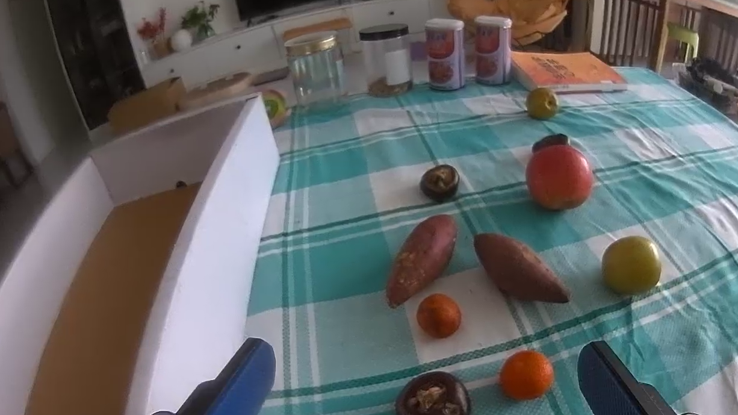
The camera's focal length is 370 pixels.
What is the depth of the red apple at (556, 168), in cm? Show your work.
Actual size ~ 6.1 cm
Edge pixels: (550, 146), (568, 208)
Size in pixels = sqrt((568 - 550)**2 + (208 - 146)**2) = 65 px
Distance from the camera = focal length * actual size / size in pixels = 370 * 6.1 / 65 = 34.7 cm
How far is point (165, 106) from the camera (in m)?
2.102
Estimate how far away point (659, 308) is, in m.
0.264
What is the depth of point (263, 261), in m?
0.335
